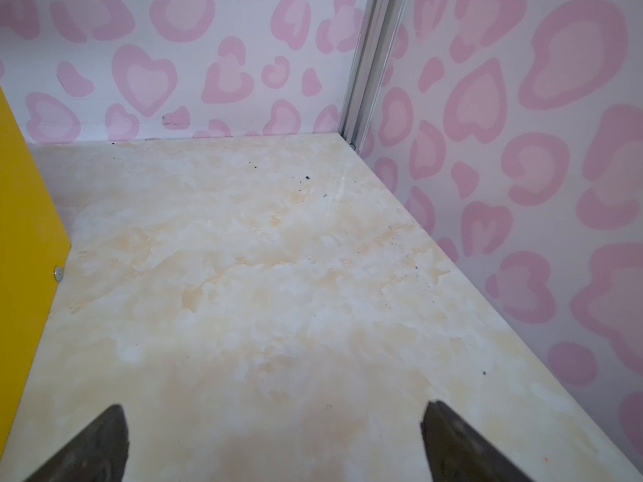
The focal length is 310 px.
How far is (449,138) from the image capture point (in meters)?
0.375

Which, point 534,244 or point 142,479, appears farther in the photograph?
point 534,244

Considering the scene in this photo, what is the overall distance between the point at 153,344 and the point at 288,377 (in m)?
0.092

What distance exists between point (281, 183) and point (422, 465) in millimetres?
267

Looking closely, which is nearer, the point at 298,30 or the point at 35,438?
the point at 35,438

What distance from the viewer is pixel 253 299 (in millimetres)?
230

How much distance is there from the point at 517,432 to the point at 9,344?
0.976 feet

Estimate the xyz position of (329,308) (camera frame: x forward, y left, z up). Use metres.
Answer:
(0.242, -0.004, -0.049)

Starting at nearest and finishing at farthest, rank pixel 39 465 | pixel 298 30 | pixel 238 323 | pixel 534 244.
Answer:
pixel 39 465 < pixel 238 323 < pixel 534 244 < pixel 298 30

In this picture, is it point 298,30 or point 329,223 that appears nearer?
point 329,223

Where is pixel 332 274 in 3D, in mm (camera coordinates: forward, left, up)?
(267, -8, -27)

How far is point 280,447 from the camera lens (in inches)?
6.55

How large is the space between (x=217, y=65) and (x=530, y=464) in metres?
0.453

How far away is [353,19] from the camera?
41.8 cm

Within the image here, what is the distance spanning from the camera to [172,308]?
207 millimetres

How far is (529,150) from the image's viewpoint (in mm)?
305

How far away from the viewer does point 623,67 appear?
250 millimetres

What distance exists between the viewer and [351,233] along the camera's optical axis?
12.25 inches

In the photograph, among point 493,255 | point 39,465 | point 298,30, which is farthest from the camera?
point 298,30

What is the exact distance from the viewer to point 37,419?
0.139m

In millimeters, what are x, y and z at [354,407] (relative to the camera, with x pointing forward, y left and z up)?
(193, -19, -97)

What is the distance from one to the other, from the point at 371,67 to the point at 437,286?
1.028 feet

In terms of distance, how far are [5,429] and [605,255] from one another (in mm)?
399
